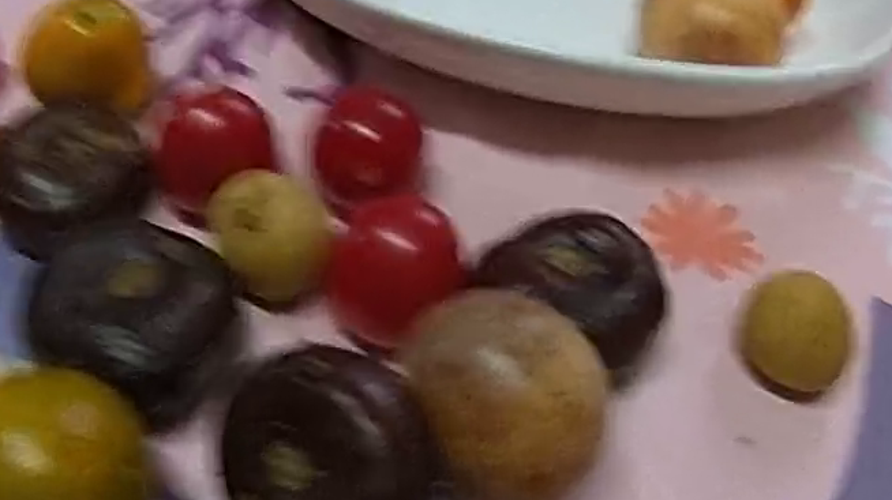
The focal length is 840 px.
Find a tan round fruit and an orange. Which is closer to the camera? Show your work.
Tan round fruit: at (513, 387), depth: about 12.8 cm
Orange: at (81, 49), depth: about 20.0 cm
Comparison: 12.8 < 20.0
Closer: tan round fruit
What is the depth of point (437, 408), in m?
0.132
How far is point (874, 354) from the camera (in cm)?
16.8
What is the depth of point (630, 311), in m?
0.156
